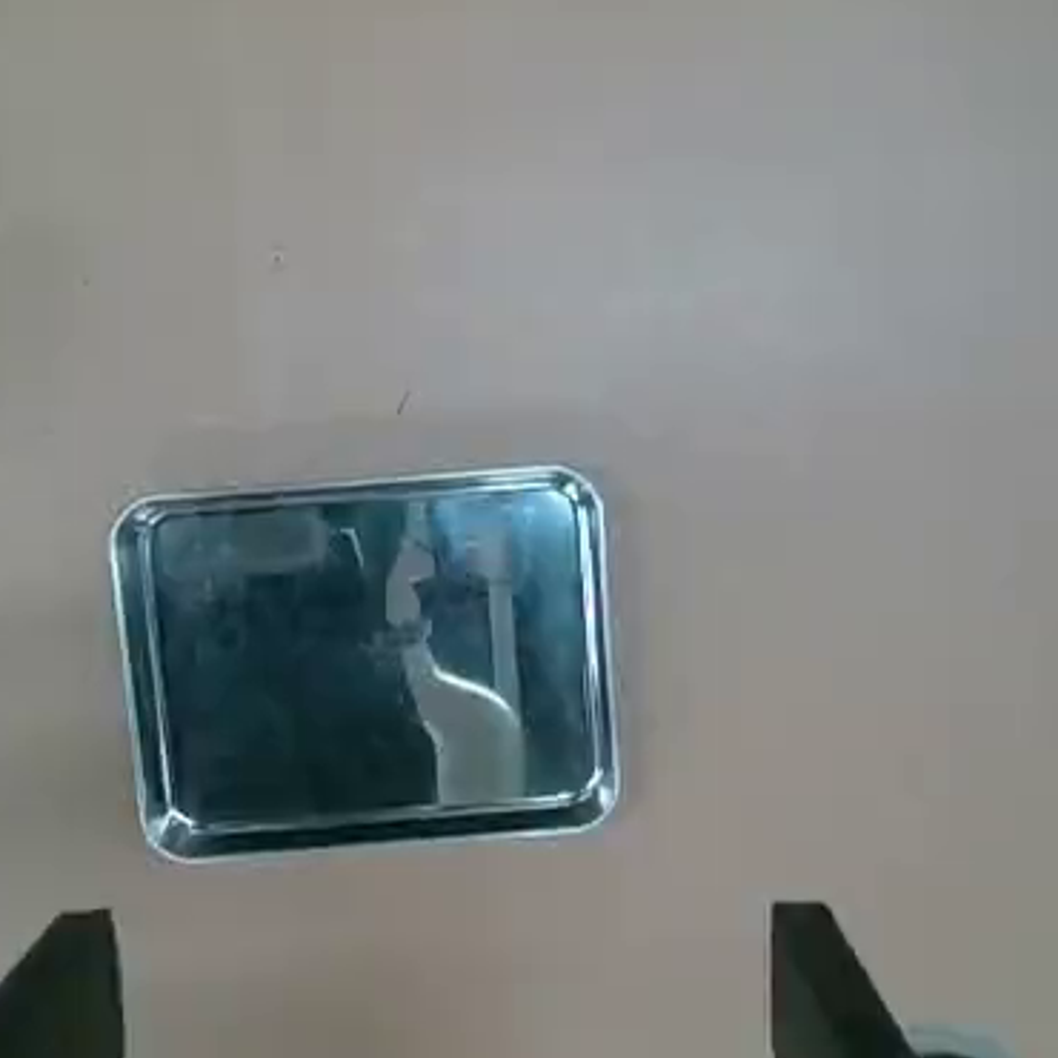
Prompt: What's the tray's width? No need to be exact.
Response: roughly 270 millimeters

